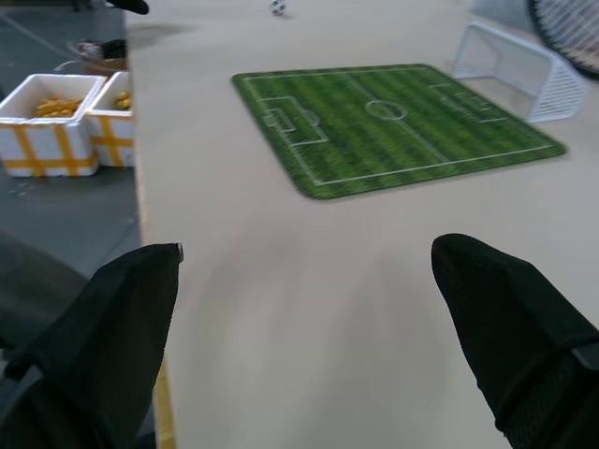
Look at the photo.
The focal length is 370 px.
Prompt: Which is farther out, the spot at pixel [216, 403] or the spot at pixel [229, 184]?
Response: The spot at pixel [229, 184].

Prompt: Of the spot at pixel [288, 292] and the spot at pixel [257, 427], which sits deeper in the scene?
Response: My answer is the spot at pixel [288, 292].

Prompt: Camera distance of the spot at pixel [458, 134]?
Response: 11.5 inches from the camera.

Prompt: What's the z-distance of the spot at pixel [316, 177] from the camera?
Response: Estimated at 9.2 inches.

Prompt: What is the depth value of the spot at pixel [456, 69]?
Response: Approximately 15.5 inches.

